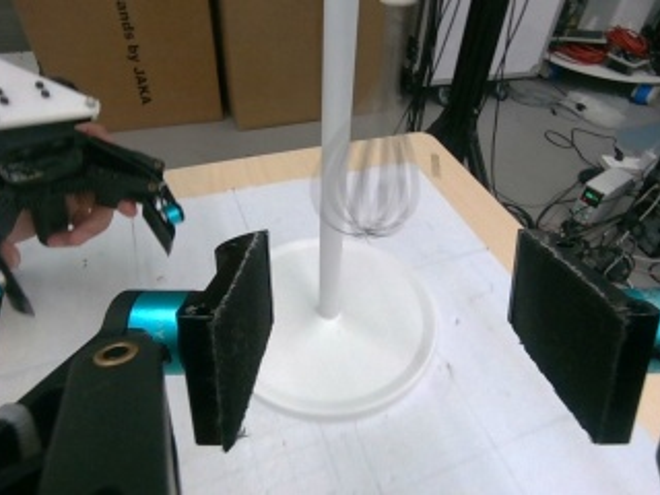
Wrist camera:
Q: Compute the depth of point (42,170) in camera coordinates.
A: 30.9 cm.
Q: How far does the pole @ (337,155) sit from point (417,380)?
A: Roughly 20.5 cm in a straight line.
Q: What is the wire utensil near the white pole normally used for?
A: It's a whisk, used for beating or mixing food like eggs and batter.
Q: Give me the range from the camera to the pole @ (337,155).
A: The pole @ (337,155) sits about 30.3 cm away.
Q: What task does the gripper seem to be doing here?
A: Probably handling a whisk hanging on a stand.
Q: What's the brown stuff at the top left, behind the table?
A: Those are cardboard boxes standing on the floor.
